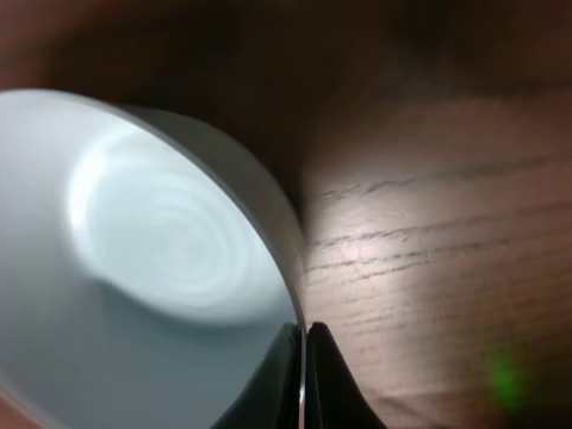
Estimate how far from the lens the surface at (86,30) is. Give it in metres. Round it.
0.12 metres

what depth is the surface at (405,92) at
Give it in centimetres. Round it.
11 centimetres

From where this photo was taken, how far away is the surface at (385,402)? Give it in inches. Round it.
7 inches

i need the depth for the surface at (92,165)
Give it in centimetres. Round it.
14 centimetres

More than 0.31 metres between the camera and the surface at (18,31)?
nope

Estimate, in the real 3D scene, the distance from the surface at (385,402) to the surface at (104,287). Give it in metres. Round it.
0.13 metres

